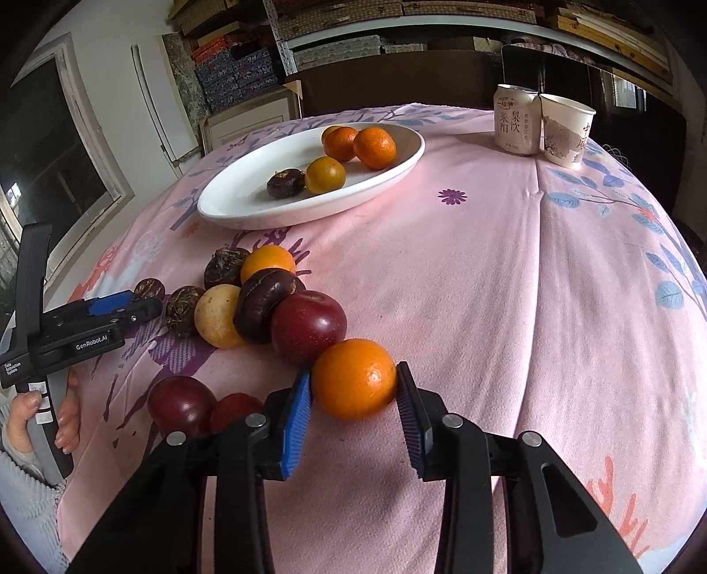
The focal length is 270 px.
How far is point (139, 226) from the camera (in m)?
0.351
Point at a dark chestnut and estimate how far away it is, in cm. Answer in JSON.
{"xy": [182, 301], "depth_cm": 16.9}
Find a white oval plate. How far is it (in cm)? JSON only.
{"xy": [234, 200], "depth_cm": 28.8}
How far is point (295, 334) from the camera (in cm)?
12.2
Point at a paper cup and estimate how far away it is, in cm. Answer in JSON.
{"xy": [563, 150], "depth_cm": 21.2}
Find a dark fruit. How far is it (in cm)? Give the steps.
Pixel: (308, 321)
Opposite edges: (275, 350), (336, 301)
Span in the image = √((336 - 275)² + (350 - 301)²) = 78 px
True span ≈ 3.8 cm
Distance = focal length · true span / span in the image = 270 · 3.8 / 78 = 13.2 cm
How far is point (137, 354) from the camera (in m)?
0.177
